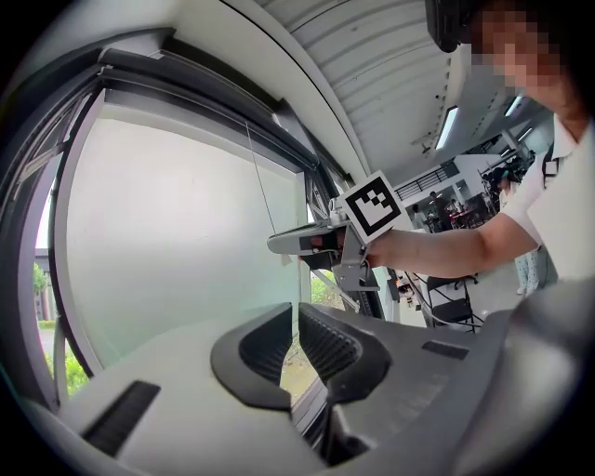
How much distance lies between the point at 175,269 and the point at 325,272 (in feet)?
1.868

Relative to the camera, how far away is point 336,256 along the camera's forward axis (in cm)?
19.9

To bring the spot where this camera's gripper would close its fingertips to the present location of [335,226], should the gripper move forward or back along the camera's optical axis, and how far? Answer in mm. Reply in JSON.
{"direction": "forward", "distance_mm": 61}

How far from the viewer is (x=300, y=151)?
0.526 m

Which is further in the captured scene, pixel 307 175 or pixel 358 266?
pixel 307 175

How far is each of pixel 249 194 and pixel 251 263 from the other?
23.4cm

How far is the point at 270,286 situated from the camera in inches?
20.37

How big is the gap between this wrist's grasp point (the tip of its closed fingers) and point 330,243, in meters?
0.092

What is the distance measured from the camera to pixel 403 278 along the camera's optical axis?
6.639 feet

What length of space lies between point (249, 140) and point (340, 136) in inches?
57.20

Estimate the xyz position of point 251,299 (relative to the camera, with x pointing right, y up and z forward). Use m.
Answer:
(-0.152, -0.216, 0.444)

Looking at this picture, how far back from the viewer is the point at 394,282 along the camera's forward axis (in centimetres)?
186.5

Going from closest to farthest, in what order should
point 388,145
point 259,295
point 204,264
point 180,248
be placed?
point 180,248 → point 204,264 → point 259,295 → point 388,145

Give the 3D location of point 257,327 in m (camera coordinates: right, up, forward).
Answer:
(-0.021, -0.049, 0.066)

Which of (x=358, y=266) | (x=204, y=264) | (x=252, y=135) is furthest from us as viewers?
(x=252, y=135)

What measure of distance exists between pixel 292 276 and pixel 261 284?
7.20 inches

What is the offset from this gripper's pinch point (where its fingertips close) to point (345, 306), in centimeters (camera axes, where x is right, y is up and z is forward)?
(21.7, -26.5, 47.3)

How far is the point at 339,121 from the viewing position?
1.244 meters

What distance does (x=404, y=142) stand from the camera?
1906 mm

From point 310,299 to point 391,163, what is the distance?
3407 mm

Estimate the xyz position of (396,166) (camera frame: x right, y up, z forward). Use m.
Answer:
(2.384, 1.664, 2.712)

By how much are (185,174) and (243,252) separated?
0.278m

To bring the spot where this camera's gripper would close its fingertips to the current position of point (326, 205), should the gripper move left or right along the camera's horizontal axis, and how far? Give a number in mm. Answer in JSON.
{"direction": "right", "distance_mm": 129}

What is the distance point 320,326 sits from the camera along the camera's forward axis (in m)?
0.075

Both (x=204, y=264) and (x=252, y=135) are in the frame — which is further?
(x=252, y=135)

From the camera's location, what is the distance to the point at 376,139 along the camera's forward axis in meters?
1.822

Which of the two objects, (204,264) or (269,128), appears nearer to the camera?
(204,264)
